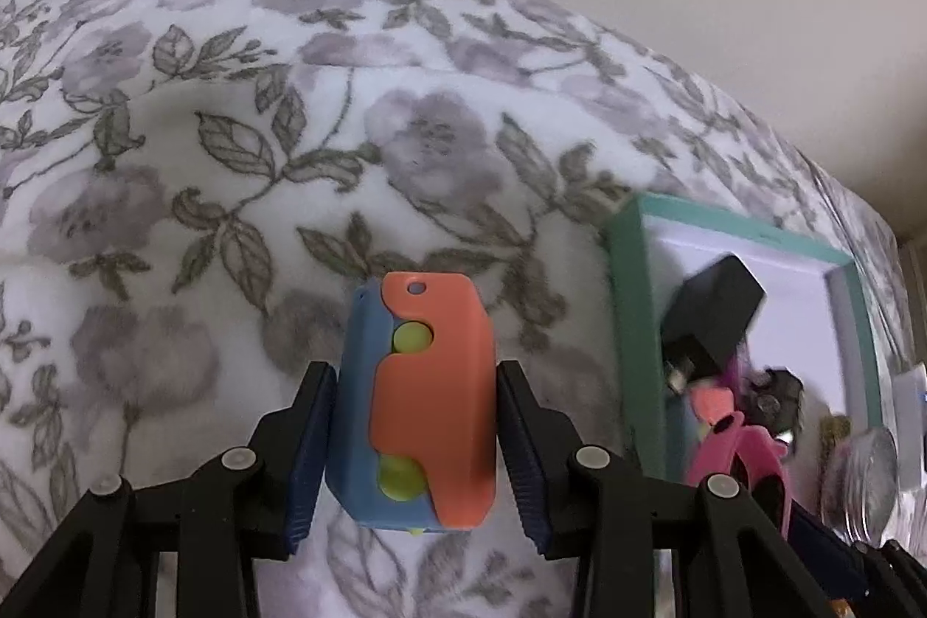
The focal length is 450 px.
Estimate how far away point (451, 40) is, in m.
0.25
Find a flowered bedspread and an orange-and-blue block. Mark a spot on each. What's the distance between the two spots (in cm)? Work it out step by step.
Flowered bedspread: pixel (118, 172), depth: about 17.9 cm
Orange-and-blue block: pixel (413, 408), depth: about 10.3 cm
Gap in the image plane: about 15.7 cm
Depth gap = 17.9 - 10.3 = 7.6 cm
Straight-line distance = sqrt(gap in the image plane^2 + depth gap^2) = sqrt(15.7^2 + 7.6^2) = 17.4 cm
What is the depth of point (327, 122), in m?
0.21
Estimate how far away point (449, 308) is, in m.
0.12
